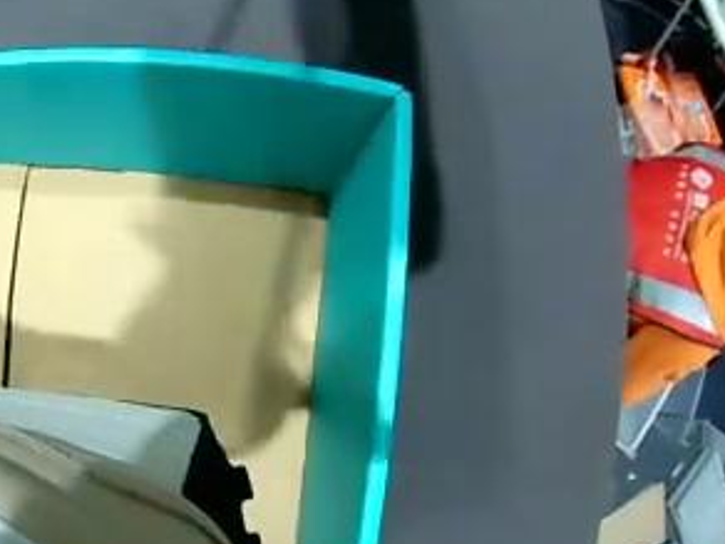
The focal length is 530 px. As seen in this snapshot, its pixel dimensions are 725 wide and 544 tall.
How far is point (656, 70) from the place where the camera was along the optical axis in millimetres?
1552

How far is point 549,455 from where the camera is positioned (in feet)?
1.330

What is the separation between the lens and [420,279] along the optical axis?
1.279 feet

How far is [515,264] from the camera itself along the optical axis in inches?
16.35

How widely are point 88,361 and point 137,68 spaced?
195mm

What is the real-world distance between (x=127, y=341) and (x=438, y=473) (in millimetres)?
245

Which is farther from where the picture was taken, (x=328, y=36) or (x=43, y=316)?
(x=328, y=36)

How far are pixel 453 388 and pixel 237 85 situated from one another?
0.862ft

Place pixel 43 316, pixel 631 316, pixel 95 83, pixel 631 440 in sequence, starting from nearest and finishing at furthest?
pixel 95 83, pixel 43 316, pixel 631 316, pixel 631 440

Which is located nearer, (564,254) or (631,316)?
(564,254)

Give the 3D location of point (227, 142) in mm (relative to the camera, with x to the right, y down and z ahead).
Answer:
(-78, -79, 301)

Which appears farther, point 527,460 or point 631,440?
point 631,440

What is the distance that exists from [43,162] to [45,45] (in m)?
0.110

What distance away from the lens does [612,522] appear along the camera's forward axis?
1.329 meters

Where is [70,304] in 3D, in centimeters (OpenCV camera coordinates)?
(-19.2, 1.5, 31.1)

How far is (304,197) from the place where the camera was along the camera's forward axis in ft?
1.209

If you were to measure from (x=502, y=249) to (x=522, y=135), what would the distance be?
10.8cm

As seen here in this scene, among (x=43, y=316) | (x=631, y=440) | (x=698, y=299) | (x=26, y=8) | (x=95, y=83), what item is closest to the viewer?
(x=95, y=83)

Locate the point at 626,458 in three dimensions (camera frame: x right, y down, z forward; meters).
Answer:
(0.811, 0.507, 1.363)

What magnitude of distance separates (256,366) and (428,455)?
0.476ft

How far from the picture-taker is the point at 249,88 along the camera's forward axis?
0.793 ft

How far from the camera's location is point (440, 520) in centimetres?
37.0

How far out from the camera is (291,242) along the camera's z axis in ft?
1.183
